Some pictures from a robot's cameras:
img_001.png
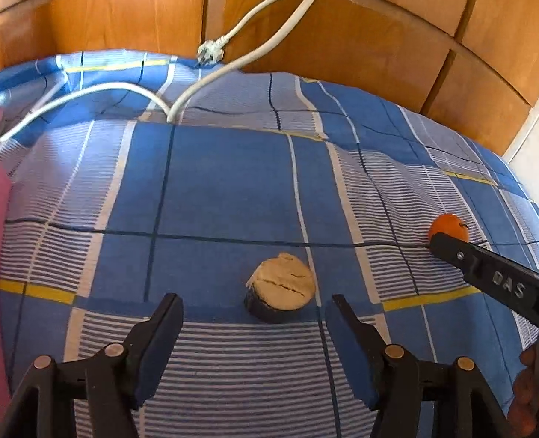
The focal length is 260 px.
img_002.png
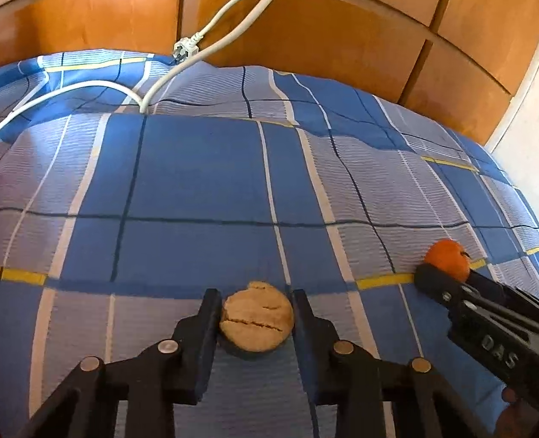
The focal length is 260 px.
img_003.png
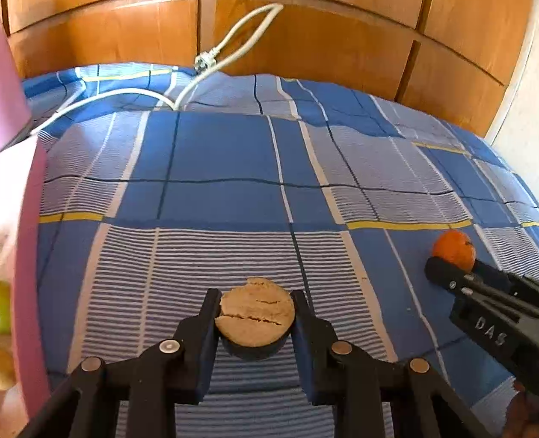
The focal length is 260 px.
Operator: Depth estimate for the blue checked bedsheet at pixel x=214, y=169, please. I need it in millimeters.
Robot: The camera is separated from the blue checked bedsheet at pixel x=214, y=169 by 219 mm.
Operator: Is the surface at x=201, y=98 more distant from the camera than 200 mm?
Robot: yes
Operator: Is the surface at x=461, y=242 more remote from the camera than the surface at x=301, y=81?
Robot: no
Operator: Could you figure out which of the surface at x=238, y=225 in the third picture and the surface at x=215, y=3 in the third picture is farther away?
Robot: Comparing the surface at x=215, y=3 in the third picture and the surface at x=238, y=225 in the third picture, the more distant object is the surface at x=215, y=3 in the third picture.
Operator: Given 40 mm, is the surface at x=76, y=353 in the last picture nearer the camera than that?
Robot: no
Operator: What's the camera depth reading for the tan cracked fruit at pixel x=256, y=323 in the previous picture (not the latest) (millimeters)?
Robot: In camera coordinates, the tan cracked fruit at pixel x=256, y=323 in the previous picture (not the latest) has a depth of 94 mm.
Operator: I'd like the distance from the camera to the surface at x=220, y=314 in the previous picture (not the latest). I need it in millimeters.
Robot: The surface at x=220, y=314 in the previous picture (not the latest) lies at roughly 101 mm from the camera.
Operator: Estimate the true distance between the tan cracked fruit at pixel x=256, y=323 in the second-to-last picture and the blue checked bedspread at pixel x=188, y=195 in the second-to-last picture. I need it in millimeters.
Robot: The tan cracked fruit at pixel x=256, y=323 in the second-to-last picture and the blue checked bedspread at pixel x=188, y=195 in the second-to-last picture are 102 mm apart.
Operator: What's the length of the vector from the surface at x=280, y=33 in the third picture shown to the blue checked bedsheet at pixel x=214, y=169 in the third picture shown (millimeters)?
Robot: Measured point to point, the surface at x=280, y=33 in the third picture shown and the blue checked bedsheet at pixel x=214, y=169 in the third picture shown are 297 mm apart.
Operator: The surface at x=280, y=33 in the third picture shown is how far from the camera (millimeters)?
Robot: From the look of it, the surface at x=280, y=33 in the third picture shown is 349 mm from the camera.
